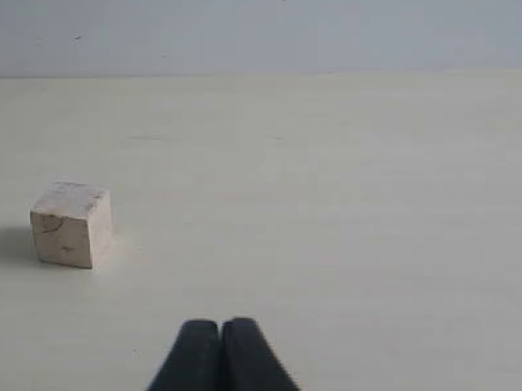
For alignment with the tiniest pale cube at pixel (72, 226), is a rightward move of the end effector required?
No
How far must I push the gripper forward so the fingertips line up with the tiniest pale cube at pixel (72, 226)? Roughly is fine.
27 centimetres
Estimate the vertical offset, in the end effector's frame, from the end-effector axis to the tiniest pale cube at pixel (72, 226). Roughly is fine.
9 centimetres down
